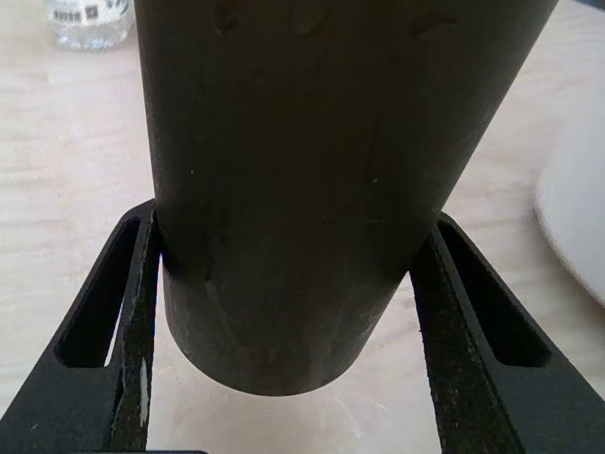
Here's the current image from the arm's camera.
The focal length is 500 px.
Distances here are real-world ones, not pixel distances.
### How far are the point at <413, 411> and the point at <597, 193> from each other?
123 millimeters.

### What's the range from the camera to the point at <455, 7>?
64 millimeters.

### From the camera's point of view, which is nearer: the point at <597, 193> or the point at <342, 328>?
The point at <342, 328>.

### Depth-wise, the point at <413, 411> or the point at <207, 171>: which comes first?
The point at <207, 171>.

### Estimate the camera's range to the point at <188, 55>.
73 millimeters.

